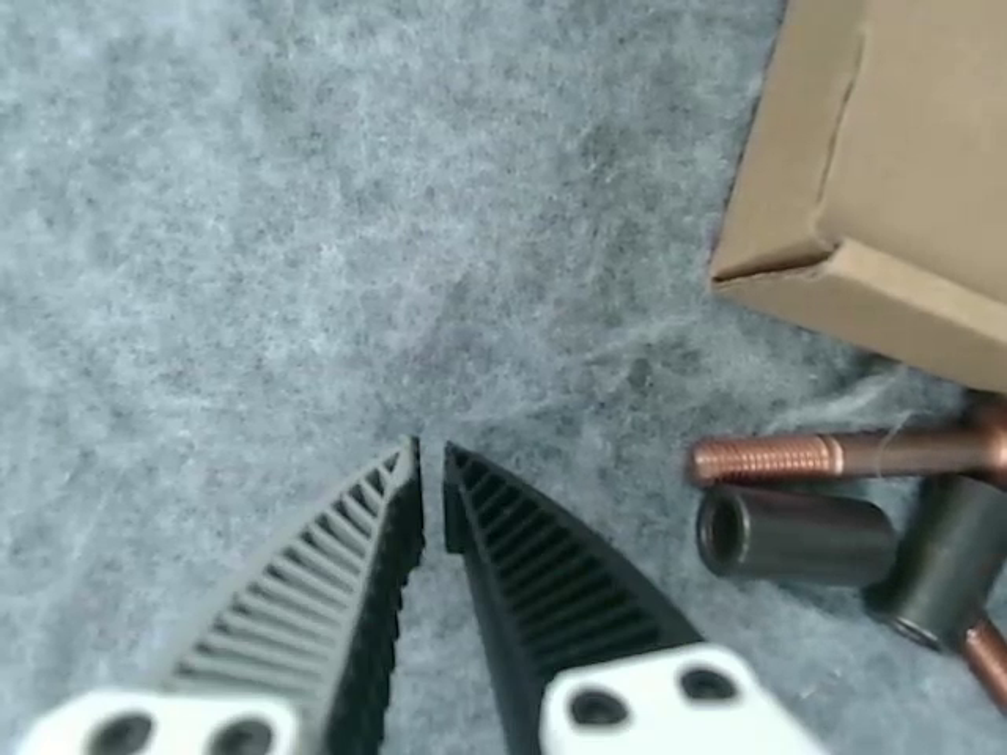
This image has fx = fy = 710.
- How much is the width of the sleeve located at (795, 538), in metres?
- 0.017 metres
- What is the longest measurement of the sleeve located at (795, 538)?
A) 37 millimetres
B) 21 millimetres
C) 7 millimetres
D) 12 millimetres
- A
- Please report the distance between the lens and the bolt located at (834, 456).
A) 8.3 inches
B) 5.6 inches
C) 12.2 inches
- B
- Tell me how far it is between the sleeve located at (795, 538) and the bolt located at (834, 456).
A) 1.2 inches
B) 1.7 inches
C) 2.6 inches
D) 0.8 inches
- D
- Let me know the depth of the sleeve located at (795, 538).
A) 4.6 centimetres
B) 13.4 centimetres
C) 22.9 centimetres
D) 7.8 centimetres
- B
